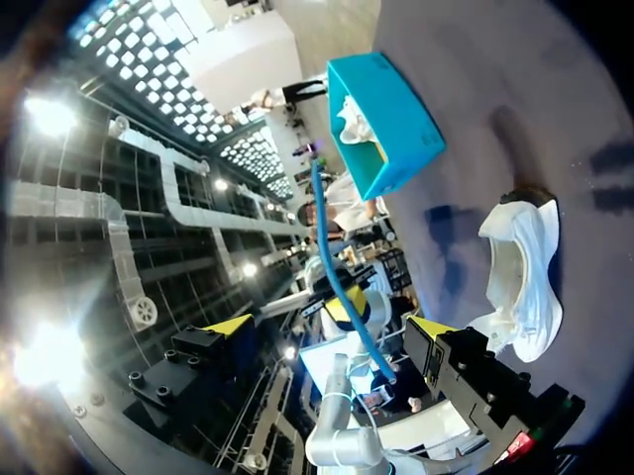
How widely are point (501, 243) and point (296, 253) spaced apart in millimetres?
7228

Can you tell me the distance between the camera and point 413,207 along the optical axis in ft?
2.082

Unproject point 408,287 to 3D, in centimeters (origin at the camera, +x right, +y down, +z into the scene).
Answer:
(147.9, 84.5, 373.2)

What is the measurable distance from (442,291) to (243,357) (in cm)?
70.9

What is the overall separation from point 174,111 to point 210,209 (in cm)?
351.3

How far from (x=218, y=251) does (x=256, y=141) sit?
4.103 meters

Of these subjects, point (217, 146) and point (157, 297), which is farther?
point (217, 146)

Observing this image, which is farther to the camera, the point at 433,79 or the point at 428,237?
the point at 428,237

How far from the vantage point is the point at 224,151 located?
6.422 metres

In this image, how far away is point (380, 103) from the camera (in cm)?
33.7

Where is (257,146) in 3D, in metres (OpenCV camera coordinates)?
(-2.682, -3.495, 6.653)

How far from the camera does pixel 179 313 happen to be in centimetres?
366.6

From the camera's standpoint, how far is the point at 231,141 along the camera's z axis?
627.8cm

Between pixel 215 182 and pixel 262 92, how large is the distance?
4.393 metres

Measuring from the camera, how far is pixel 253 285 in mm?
6764

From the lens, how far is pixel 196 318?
410.7 cm

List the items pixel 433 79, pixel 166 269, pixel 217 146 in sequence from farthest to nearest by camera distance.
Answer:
pixel 217 146
pixel 166 269
pixel 433 79

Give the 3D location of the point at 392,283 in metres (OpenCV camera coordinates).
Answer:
(1.105, 0.722, 3.582)

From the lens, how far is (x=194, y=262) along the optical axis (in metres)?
4.654

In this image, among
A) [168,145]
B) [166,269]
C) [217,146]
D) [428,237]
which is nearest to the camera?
[428,237]

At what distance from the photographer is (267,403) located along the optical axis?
4.646 metres

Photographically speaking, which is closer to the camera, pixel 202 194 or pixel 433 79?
pixel 433 79

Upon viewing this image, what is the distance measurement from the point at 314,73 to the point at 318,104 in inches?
32.90
